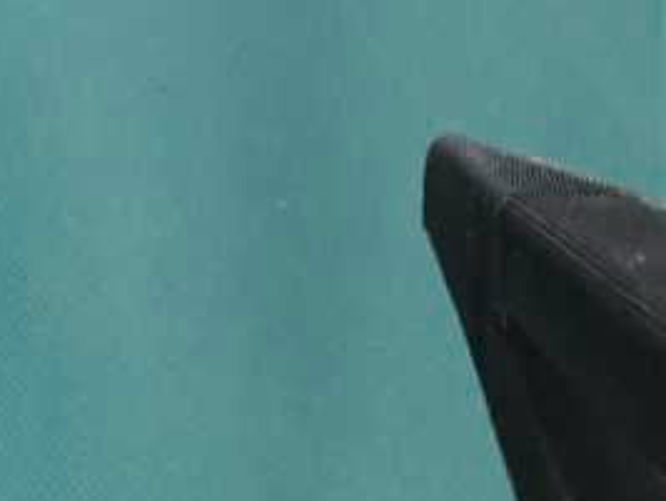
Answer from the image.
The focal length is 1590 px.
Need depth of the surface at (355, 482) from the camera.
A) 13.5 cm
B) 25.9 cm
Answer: B)
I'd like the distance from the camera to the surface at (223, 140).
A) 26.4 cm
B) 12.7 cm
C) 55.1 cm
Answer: A)
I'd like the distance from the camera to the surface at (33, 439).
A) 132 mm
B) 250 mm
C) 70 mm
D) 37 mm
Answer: B)
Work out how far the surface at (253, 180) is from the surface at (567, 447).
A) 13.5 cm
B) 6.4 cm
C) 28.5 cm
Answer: A)
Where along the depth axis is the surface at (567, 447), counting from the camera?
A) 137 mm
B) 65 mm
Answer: A)
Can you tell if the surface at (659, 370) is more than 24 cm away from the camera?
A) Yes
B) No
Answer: B)
